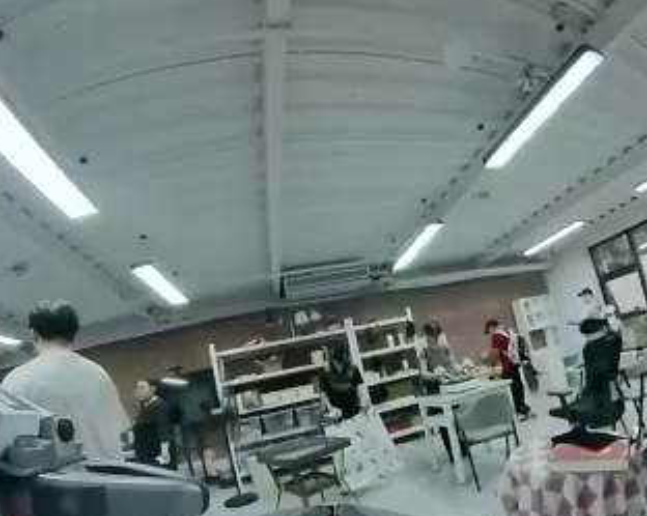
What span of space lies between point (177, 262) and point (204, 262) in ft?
0.952

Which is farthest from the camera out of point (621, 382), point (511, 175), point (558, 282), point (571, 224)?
point (558, 282)

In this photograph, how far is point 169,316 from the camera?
412.0 centimetres

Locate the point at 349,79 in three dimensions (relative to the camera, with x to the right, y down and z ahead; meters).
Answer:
(0.143, -1.093, 1.901)

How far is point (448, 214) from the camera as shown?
3.226m

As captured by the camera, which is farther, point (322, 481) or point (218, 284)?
point (218, 284)

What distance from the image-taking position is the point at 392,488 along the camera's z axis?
7.017ft

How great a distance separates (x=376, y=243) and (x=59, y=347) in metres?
3.496

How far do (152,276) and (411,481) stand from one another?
2.962 metres

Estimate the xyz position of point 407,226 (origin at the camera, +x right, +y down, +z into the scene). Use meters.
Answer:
(0.976, -0.387, 3.703)

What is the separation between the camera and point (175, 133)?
194.2 centimetres

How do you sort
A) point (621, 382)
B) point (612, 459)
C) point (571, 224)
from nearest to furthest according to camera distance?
point (612, 459), point (621, 382), point (571, 224)

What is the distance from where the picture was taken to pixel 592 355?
1696 mm

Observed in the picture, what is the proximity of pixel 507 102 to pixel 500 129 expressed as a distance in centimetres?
29.0

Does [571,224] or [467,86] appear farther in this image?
[571,224]

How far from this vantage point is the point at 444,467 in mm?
2303

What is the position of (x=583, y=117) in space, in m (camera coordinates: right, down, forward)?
(2.145, -1.352, 2.235)

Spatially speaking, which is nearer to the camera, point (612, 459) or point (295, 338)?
point (612, 459)

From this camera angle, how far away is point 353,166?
8.687ft

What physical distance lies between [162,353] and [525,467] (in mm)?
4382

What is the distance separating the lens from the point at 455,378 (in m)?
2.503

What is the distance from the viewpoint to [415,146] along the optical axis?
2511 millimetres

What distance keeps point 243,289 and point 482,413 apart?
3.303 m
